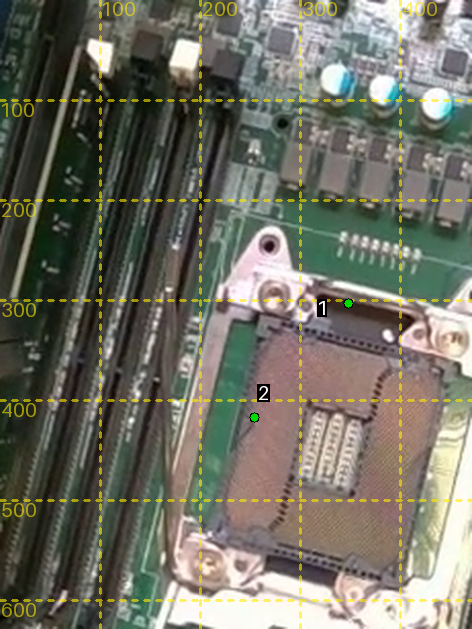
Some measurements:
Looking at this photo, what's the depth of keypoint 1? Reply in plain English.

The camera is 20.8 centimetres from keypoint 1.

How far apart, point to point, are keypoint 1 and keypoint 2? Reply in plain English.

They're about 3.8 centimetres apart.

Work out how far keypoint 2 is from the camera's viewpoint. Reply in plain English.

Maybe 20.9 centimetres.

